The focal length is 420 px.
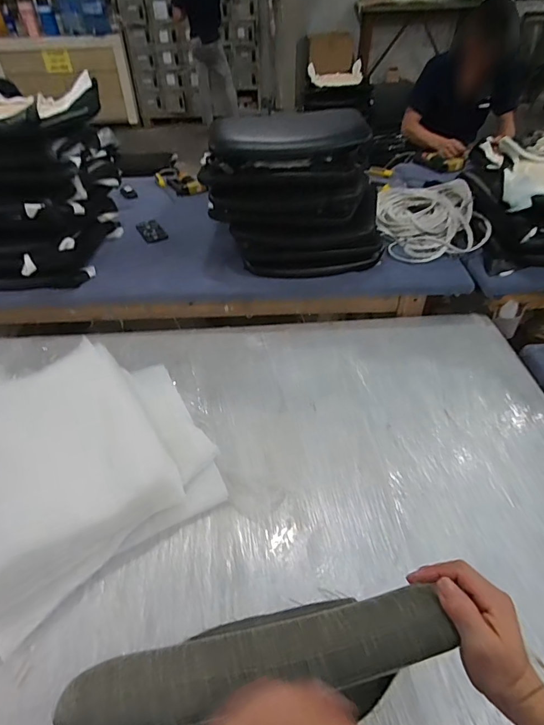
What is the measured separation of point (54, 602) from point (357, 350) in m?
0.973

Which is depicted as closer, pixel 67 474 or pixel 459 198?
pixel 67 474

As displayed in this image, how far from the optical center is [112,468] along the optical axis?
2.707 feet

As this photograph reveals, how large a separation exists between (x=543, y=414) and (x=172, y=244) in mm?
1269

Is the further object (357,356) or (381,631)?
(357,356)

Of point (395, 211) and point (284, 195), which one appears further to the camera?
point (395, 211)

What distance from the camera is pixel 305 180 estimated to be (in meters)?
1.140

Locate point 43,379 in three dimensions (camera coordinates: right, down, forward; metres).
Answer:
(-0.571, 0.045, 1.050)

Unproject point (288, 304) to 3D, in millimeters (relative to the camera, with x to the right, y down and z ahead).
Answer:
(53, -192, 1420)

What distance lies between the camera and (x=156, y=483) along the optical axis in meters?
0.822

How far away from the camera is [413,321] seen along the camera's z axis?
1365 millimetres

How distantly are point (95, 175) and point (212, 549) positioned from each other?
122.1 centimetres

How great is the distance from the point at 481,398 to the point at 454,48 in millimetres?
1902

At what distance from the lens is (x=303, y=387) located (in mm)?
1176

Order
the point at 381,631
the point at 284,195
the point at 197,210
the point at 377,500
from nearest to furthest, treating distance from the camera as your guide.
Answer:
the point at 381,631, the point at 377,500, the point at 284,195, the point at 197,210

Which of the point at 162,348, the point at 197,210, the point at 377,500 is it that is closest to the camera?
the point at 377,500

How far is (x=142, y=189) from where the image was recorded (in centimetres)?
185.7

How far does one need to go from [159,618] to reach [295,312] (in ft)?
3.183

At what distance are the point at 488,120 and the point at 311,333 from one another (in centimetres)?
160.2

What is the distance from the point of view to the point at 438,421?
42.17 inches

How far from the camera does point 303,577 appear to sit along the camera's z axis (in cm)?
80.2

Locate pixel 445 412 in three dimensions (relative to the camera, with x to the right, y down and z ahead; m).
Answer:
(0.448, 0.129, 1.093)

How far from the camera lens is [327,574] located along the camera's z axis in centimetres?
80.4
